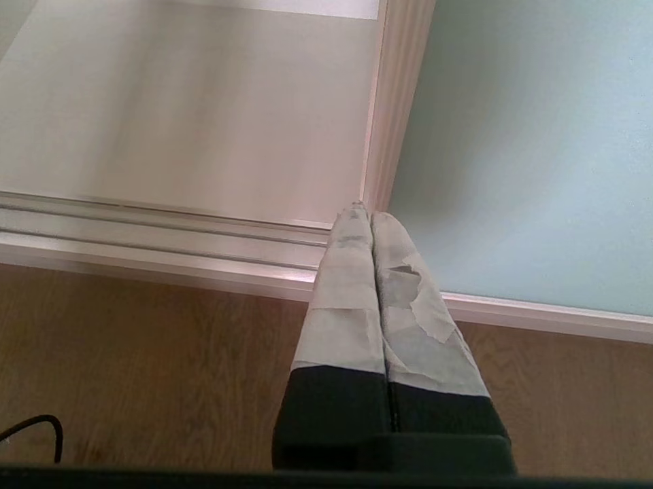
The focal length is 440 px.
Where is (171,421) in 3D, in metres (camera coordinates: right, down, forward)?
(-0.228, 0.260, 0.640)

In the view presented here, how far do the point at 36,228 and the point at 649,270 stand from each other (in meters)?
0.864

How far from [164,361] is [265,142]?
39.5cm

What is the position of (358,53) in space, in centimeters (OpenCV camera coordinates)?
(5.9, -36.6, 83.7)

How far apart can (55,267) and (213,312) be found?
0.923 feet

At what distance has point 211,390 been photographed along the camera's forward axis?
2.161 feet

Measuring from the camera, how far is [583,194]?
379 mm

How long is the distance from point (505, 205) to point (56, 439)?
679 millimetres

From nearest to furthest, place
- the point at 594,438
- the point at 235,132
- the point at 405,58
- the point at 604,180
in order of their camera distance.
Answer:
the point at 405,58 → the point at 604,180 → the point at 594,438 → the point at 235,132

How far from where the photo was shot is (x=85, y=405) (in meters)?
0.648

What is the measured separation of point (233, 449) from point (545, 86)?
59.4cm

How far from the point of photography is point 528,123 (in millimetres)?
305

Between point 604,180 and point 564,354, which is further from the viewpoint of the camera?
point 564,354

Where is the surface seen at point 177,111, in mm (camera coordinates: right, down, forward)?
(-267, -238, 783)

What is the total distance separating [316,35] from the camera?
0.857m

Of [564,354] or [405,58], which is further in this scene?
[564,354]

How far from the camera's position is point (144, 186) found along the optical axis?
72.4 centimetres

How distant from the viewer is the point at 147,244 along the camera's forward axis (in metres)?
0.687

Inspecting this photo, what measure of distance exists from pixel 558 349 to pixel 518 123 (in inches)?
19.64

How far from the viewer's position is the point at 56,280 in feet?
2.393

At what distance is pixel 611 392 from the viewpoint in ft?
2.124

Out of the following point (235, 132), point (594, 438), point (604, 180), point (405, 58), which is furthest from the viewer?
point (235, 132)

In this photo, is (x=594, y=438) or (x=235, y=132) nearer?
(x=594, y=438)
